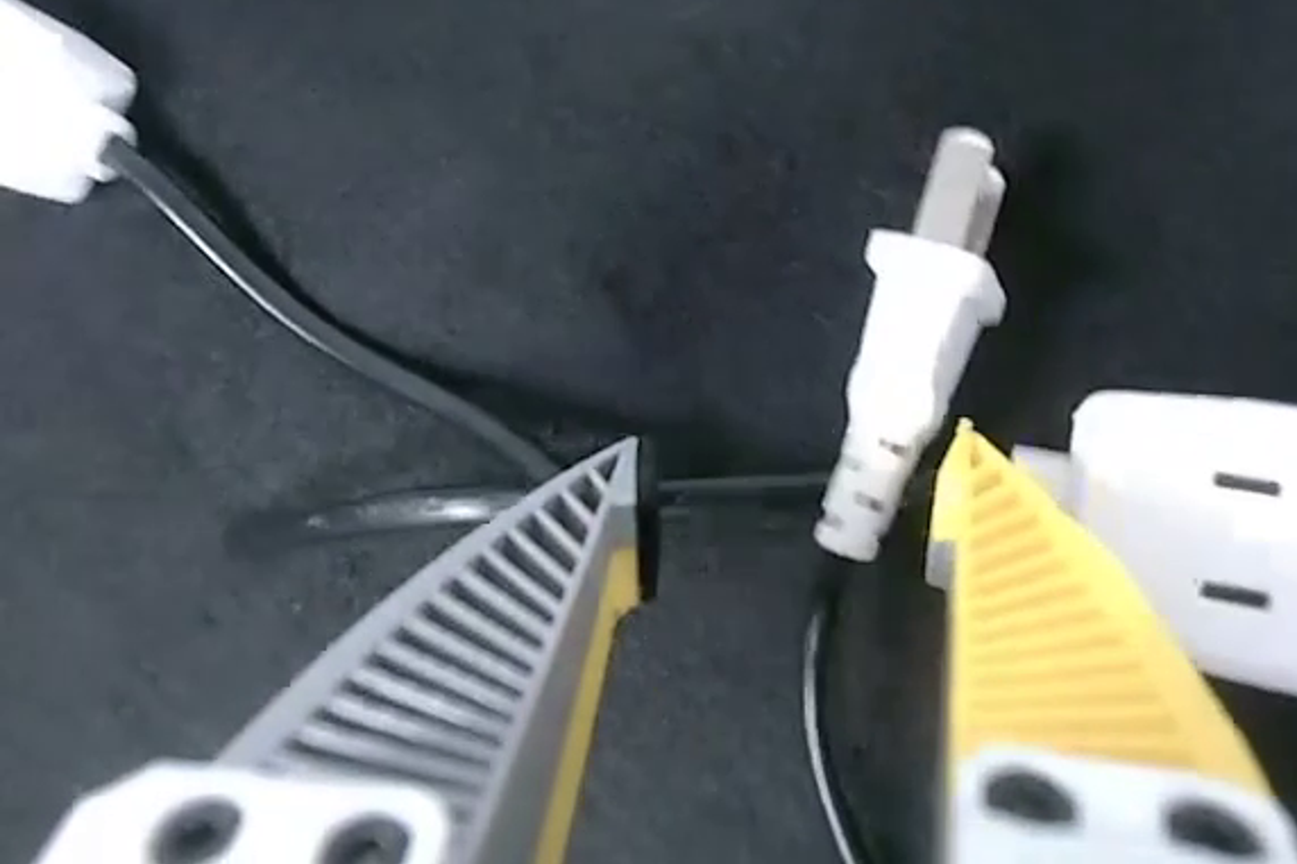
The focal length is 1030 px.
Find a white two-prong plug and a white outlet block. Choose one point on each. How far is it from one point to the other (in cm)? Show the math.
White two-prong plug: at (919, 348), depth ≈ 12.9 cm
White outlet block: at (1270, 552), depth ≈ 11.2 cm
Gap in the image plane ≈ 4.0 cm
Depth gap = 12.9 - 11.2 = 1.7 cm
Total distance = √(gap in the image plane² + depth gap²) = √(4.0² + 1.7²) = 4.3 cm
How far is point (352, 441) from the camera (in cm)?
16.7
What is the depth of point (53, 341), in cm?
18.6
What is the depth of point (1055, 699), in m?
0.087
